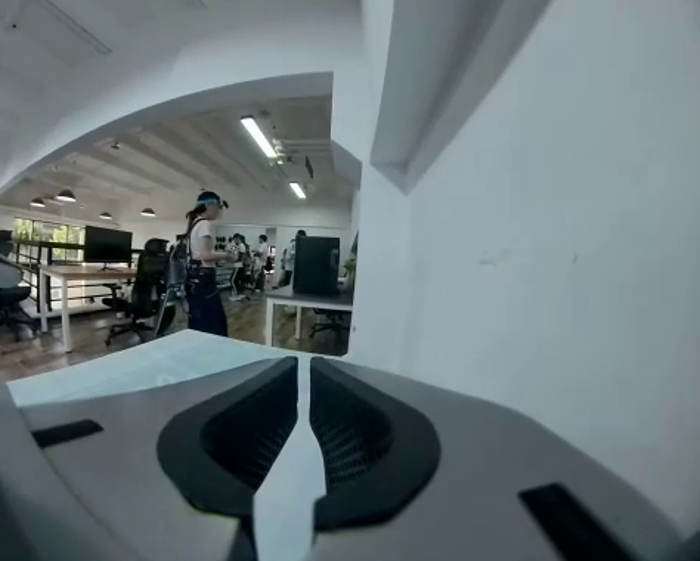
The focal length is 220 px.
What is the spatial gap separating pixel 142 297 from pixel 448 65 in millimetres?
2776

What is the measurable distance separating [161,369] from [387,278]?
0.844 metres

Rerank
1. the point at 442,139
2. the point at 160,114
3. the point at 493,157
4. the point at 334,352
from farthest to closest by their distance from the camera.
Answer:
the point at 334,352
the point at 160,114
the point at 442,139
the point at 493,157

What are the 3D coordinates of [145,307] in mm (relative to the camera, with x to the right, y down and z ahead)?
(-2073, 350, 1736)

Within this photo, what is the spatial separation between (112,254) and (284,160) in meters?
3.037

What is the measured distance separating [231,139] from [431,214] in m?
4.622

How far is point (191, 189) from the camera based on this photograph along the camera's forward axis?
4015 mm

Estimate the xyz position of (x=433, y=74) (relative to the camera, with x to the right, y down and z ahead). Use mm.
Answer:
(228, -485, 409)

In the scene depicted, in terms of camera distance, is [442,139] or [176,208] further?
[176,208]

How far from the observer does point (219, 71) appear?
0.948m

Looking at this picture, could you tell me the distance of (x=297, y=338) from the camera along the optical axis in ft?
9.479

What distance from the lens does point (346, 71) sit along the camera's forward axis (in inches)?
35.69

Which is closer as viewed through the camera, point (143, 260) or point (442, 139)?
point (442, 139)

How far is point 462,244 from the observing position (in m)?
0.473

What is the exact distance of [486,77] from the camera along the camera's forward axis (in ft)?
0.934

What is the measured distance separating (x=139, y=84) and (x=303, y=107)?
217.0cm

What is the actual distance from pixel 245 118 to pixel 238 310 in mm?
3285

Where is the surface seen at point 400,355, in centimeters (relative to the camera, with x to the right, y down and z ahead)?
(21.2, 30.6, 92.1)

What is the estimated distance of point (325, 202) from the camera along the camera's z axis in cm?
467.3

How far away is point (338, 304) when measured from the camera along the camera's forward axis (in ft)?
5.516

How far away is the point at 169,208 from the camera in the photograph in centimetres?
398.1

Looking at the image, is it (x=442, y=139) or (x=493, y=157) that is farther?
(x=442, y=139)

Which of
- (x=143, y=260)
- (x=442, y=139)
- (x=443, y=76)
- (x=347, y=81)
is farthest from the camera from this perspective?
(x=143, y=260)
